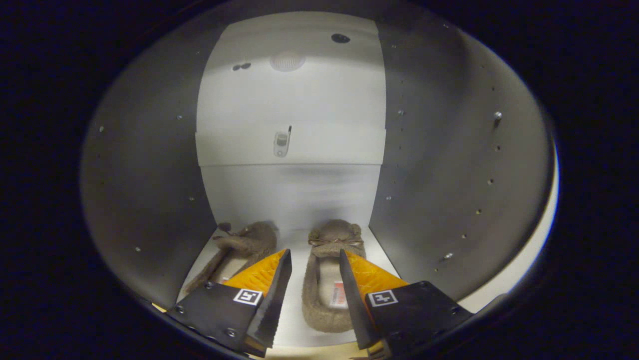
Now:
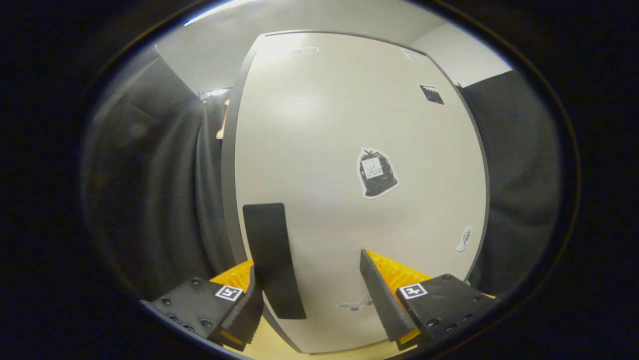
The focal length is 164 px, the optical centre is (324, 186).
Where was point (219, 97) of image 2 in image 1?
out of view
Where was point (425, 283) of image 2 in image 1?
on the gripper
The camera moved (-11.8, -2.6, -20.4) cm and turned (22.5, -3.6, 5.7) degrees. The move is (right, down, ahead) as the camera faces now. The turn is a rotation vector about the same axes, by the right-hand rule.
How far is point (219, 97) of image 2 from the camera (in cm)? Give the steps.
Match in image 1: out of view, so can't triangulate
Estimated depth ≈ 66.4 cm
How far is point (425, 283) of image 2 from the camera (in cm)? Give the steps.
Match in image 1: it moves with the camera, so can't triangulate
Estimated depth ≈ 6.8 cm
